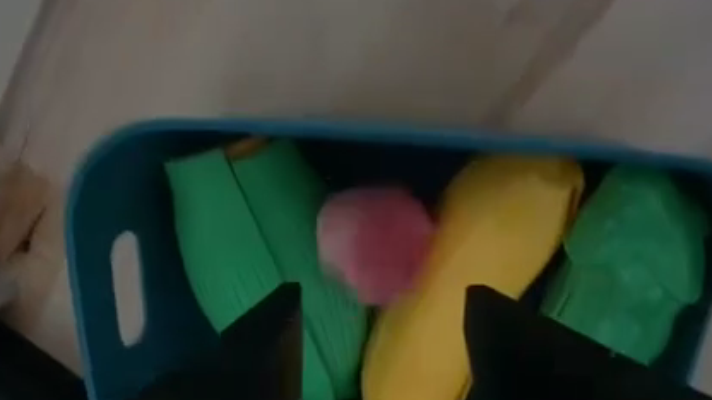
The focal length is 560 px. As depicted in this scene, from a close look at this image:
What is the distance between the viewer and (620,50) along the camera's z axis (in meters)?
0.151

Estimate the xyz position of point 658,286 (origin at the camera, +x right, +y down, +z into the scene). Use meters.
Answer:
(0.066, 0.019, 0.123)

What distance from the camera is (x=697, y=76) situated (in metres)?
0.150

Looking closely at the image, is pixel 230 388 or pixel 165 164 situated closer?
pixel 230 388

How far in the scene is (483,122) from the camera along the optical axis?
16.2 cm

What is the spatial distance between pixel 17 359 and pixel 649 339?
0.717ft

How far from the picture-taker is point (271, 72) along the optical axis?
0.549ft

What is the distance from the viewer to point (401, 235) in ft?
0.431

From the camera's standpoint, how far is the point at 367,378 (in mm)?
155

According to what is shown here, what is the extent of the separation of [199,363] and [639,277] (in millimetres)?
98

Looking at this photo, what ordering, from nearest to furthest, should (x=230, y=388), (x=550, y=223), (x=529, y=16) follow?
(x=230, y=388) → (x=550, y=223) → (x=529, y=16)

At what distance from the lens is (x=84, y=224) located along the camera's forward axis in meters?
0.128

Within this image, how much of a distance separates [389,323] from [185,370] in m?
0.087

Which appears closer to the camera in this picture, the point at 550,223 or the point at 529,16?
the point at 550,223

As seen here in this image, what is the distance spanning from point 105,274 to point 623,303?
12.7 cm

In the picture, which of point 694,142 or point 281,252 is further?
point 694,142

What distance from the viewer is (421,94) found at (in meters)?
0.163

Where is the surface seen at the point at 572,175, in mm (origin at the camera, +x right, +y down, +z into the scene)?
(47, -5, 123)

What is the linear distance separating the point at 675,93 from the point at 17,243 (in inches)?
8.80

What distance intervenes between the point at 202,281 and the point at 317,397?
0.047m

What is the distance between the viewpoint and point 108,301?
14.2 centimetres

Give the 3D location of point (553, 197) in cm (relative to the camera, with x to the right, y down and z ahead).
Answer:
(4.3, 0.0, 12.3)

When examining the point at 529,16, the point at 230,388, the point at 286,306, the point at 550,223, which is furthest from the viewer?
the point at 529,16
